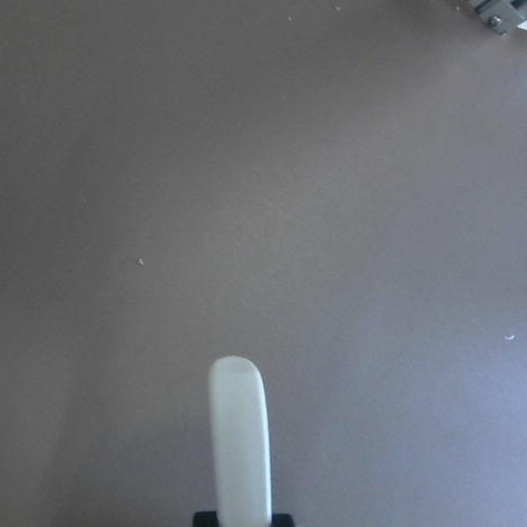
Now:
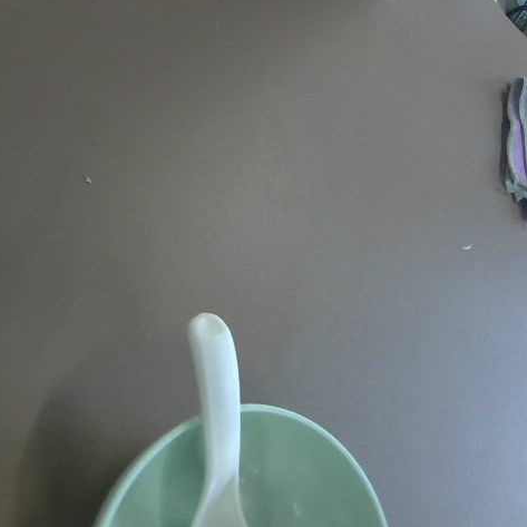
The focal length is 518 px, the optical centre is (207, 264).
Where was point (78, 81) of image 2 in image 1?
[101, 92]
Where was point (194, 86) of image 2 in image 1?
[220, 103]
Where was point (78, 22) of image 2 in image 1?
[106, 30]
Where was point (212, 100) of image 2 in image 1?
[238, 120]
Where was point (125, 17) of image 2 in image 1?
[155, 27]
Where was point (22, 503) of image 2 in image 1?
out of view
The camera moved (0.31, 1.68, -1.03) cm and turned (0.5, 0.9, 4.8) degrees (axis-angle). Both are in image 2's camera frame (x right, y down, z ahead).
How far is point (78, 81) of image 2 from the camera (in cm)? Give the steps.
Same point in image 1: (101, 92)
Lens distortion: small
Corrected for the turn = (101, 92) rotated by (-0.5, -0.9, -4.8) degrees = (79, 106)
Parallax in y = 106 - 81 = 25 px
Pixels from centre = 106 - 264 = -158 px
Depth = (focal length * move down - pixels from centre * move ahead) / parallax = (518 * 1.68 - (-158) * (-1.03)) / 25 = (870.24 - 162.74) / 25 = 707.5 / 25 = 28.3 cm
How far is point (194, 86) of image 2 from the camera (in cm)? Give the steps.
Same point in image 1: (220, 103)
Lens distortion: small
Corrected for the turn = (220, 103) rotated by (-0.5, -0.9, -4.8) degrees = (199, 108)
Parallax in y = 108 - 86 = 22 px
Pixels from centre = 108 - 264 = -156 px
Depth = (focal length * move down - pixels from centre * move ahead) / parallax = (518 * 1.68 - (-156) * (-1.03)) / 22 = (870.24 - 160.68) / 22 = 709.56 / 22 = 32.3 cm
